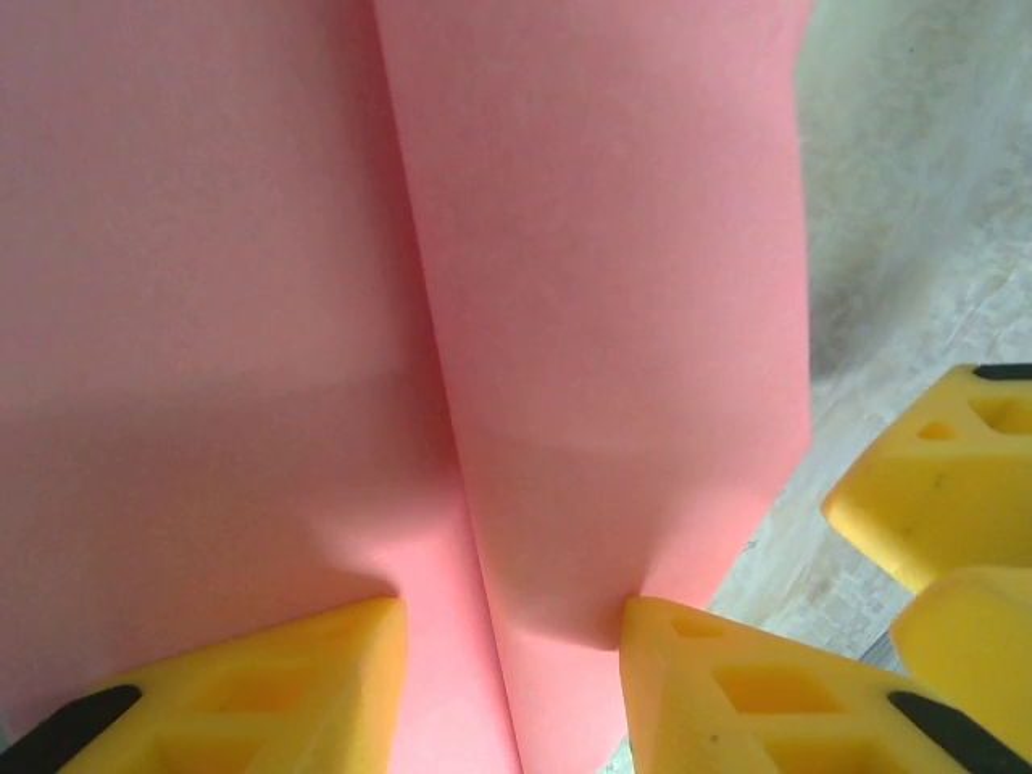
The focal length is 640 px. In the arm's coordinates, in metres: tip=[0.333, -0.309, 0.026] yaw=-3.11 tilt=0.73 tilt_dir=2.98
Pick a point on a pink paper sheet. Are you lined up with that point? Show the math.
Pink paper sheet: pixel (600, 152)
Spot straight below the gripper: (489, 603)
Gap right in the picture: about 0.018 m
Gap up in the picture: about 0.063 m
Picture right, in the arm's axes = (cos(yaw), sin(yaw)) = (cos(-3.11), sin(-3.11)) = (-1.000, -0.032)
Picture up, in the arm's axes = (-sin(yaw), cos(yaw)) = (0.032, -1.000)
Move = gap right * picture right + gap up * picture up = 0.018 * (-1.000, -0.032) + 0.063 * (0.032, -1.000) = (-0.016, -0.064) m
New position = tip + move = (0.333, -0.309) + (-0.016, -0.064) = (0.317, -0.373) m
Length of the move = sqrt((-0.016)^2 + (-0.064)^2) = 0.066 m
Lined up (within 0.02 m)? 0.066 >= 0.02, so no
